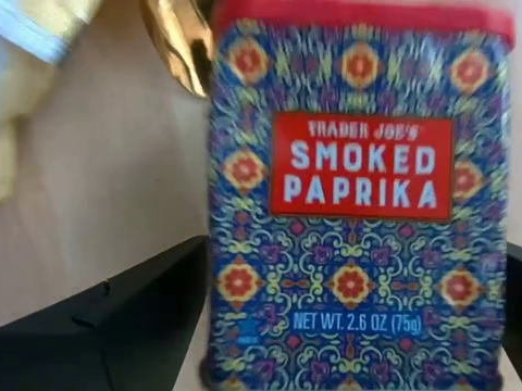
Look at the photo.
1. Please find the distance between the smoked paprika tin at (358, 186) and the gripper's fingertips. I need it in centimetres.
About 4.5 centimetres.
